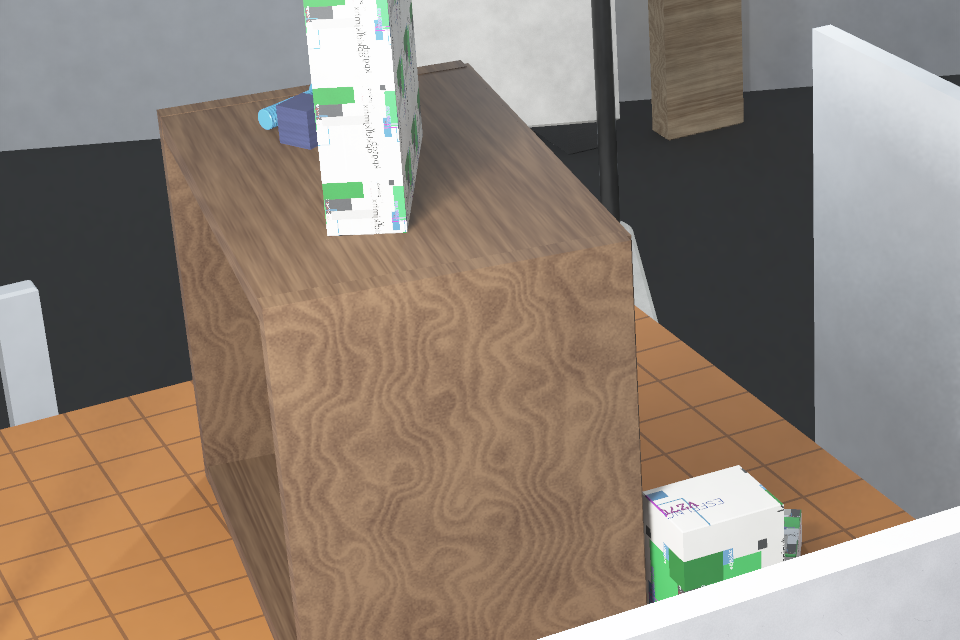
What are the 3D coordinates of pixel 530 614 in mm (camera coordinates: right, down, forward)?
(34, 197, 1570)

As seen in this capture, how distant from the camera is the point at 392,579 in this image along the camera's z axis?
152.7cm

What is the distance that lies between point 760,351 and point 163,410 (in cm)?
222.5

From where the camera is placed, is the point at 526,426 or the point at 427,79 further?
the point at 427,79

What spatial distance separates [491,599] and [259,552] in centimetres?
25.4

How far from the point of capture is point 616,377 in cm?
151.5

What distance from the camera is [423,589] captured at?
1537mm

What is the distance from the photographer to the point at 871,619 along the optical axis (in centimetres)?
111.6

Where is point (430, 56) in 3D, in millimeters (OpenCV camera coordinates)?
(-71, -377, 3360)

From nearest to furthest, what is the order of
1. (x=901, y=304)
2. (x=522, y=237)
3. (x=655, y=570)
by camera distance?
(x=522, y=237)
(x=655, y=570)
(x=901, y=304)

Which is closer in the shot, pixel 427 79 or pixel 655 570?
pixel 655 570

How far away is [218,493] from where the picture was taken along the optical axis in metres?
1.829

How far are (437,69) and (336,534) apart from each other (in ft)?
1.454

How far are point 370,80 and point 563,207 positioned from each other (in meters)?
0.159

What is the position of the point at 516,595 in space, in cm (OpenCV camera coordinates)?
(2.4, 18.3, 156.1)

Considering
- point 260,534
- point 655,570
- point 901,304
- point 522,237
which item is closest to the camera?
point 522,237

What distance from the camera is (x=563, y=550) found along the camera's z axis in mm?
1557

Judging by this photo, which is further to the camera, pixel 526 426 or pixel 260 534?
pixel 260 534

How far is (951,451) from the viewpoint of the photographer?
84.75 inches

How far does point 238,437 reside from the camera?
1.865 m

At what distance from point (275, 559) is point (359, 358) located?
325mm

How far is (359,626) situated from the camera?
1534 mm

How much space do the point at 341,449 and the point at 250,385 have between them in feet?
1.264
